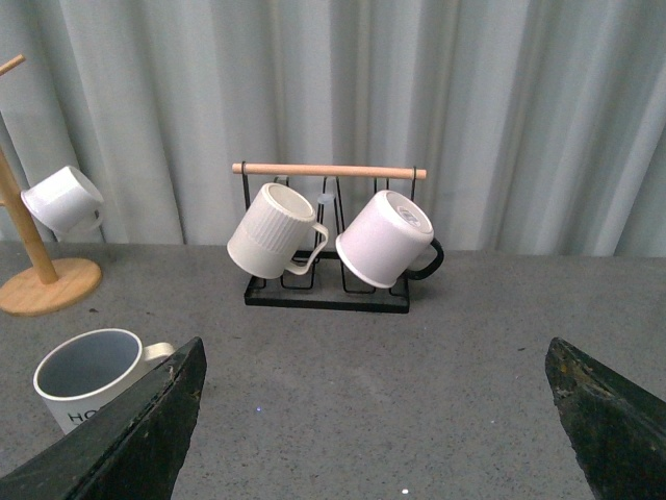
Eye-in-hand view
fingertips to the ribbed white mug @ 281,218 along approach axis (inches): 14.3
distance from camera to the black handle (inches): 21.2
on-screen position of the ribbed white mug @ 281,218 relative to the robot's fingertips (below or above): above
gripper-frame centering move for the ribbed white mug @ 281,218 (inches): 2.7 to the left, 5.3 down
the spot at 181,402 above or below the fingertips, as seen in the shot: below
